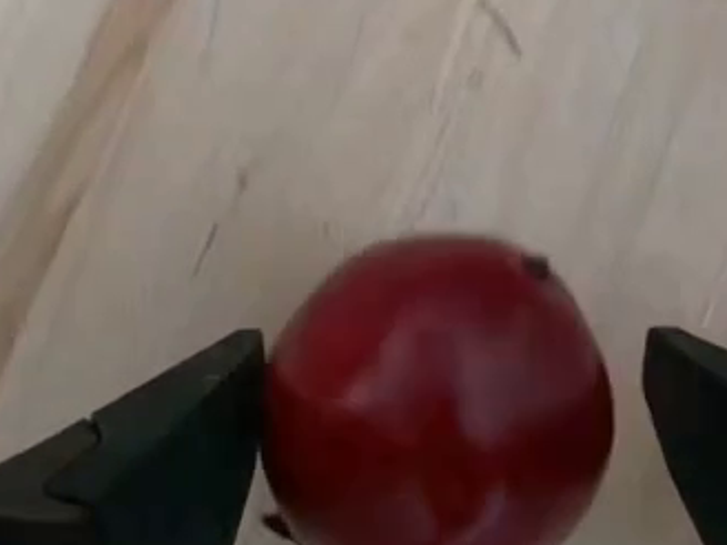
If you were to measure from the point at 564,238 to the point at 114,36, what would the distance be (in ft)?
0.292

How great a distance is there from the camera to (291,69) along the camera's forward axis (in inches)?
5.06

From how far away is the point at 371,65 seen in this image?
0.130m

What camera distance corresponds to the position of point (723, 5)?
0.138 meters

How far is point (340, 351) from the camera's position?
0.091 meters

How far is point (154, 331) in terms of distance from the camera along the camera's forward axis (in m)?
0.124

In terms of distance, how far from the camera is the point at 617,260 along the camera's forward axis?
133 mm

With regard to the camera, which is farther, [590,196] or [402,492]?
[590,196]

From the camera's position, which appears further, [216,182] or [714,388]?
[216,182]

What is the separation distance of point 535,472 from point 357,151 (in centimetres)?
6.5

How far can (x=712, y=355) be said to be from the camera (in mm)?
92

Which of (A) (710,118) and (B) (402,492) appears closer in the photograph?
(B) (402,492)

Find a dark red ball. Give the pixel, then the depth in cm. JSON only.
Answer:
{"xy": [437, 413], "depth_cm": 8.6}

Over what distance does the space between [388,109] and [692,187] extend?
0.198 feet

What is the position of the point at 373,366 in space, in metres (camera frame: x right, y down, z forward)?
(0.001, 0.011, 0.089)

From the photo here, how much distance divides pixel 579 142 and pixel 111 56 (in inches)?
3.42

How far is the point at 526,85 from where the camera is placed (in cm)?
13.3

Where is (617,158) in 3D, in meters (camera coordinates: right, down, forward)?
(0.048, -0.022, 0.134)
